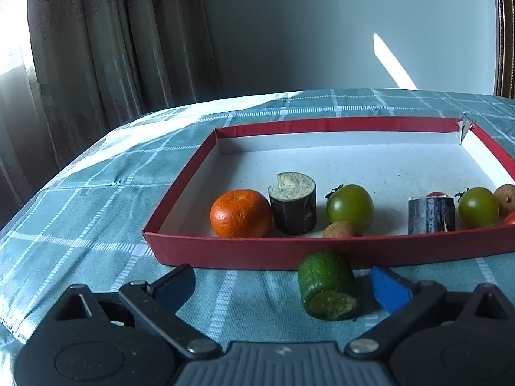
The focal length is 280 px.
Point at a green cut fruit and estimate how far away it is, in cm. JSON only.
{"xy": [325, 275], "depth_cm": 14.0}
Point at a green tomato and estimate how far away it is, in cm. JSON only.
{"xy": [350, 203], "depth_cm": 18.4}
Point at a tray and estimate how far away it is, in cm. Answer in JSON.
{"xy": [399, 158], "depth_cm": 27.9}
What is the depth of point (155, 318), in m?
0.07
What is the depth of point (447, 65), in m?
0.83
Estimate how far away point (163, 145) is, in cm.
39.6
